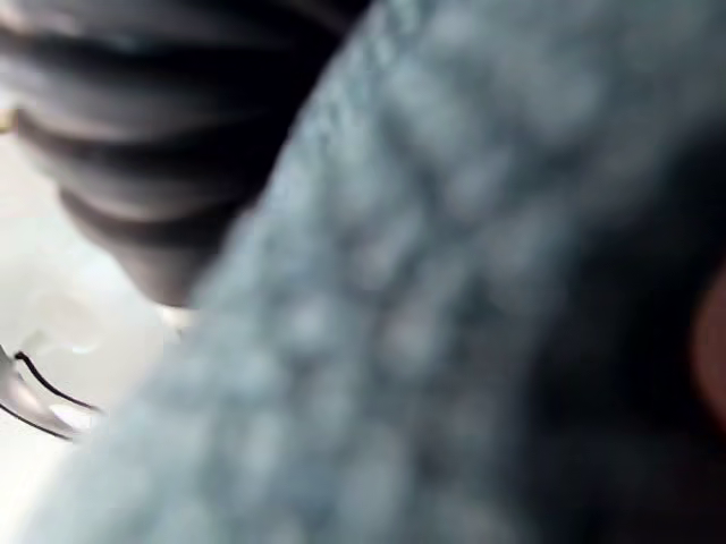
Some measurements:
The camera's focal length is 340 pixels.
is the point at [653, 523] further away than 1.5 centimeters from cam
Yes
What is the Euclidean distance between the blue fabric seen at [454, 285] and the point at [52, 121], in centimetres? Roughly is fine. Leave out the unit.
8
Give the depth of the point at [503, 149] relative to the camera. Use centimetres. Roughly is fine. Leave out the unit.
4
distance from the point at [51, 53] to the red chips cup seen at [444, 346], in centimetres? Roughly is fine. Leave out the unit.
No red chips cup in view
